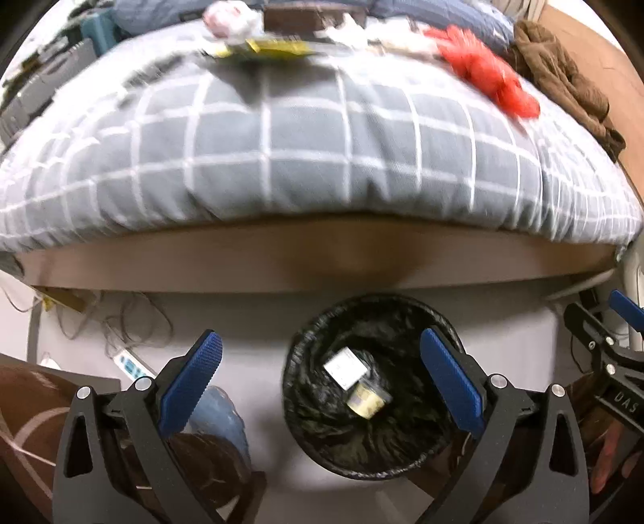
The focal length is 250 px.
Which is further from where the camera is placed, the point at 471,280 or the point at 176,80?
the point at 471,280

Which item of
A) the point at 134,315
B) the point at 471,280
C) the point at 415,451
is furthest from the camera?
the point at 134,315

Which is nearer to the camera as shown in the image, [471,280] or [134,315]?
[471,280]

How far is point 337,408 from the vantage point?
0.48 m

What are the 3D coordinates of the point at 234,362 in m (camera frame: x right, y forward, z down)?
(-0.202, 0.533, 0.232)

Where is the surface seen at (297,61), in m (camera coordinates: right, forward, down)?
(-0.017, 0.140, -0.153)

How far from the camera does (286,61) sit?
5.46 inches

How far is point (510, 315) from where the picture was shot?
61.9 cm

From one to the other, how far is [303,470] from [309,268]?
1.657ft

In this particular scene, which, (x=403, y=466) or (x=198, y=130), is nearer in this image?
(x=198, y=130)

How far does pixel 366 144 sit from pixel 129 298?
0.75 meters

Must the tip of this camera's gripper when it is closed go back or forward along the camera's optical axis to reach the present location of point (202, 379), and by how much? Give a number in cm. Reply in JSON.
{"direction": "back", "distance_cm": 4.4}

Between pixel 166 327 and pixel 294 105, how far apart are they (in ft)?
2.07

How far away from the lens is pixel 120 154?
0.392 ft

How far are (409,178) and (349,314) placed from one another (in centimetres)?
25.2

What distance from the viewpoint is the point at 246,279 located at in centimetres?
30.5

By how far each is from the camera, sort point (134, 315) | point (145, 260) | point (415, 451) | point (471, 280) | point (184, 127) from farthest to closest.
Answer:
point (134, 315), point (471, 280), point (415, 451), point (145, 260), point (184, 127)

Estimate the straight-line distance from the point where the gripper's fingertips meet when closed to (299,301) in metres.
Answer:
0.48

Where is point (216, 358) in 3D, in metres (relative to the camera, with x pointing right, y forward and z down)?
(-0.048, 0.102, 0.043)

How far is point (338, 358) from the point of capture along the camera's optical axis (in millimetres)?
516

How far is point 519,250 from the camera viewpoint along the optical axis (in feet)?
0.87

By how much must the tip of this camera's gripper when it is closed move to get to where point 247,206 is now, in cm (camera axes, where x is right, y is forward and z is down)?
(-4.4, 1.5, -7.1)

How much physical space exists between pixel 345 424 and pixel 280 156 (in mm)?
478

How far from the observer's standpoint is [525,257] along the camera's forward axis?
0.947 ft

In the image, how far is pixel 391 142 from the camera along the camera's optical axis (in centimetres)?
13.6

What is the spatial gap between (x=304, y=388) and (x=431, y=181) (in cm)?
32.5

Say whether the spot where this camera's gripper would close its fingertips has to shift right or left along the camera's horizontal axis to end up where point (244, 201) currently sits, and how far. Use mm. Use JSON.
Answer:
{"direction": "left", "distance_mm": 46}
